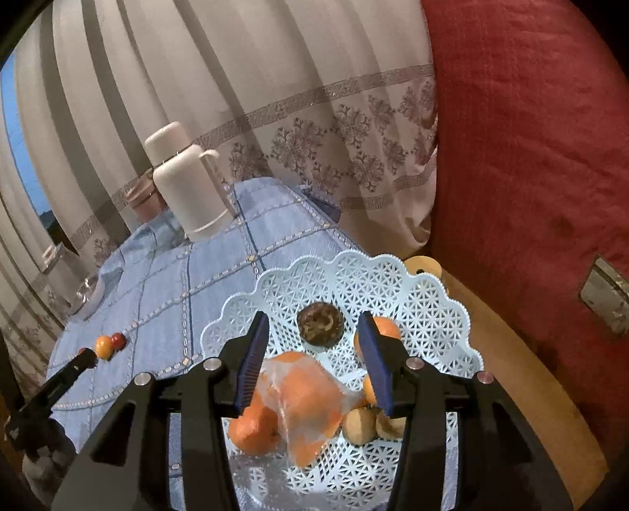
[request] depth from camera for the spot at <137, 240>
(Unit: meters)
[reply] 0.537 m
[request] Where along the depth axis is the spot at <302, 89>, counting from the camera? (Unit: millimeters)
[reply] 590 mm
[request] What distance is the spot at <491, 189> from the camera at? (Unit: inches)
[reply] 26.2 in
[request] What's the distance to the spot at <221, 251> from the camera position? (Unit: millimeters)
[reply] 397 mm
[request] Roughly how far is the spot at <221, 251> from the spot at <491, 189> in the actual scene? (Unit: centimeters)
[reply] 85.6 cm
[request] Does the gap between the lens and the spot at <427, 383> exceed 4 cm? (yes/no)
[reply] yes
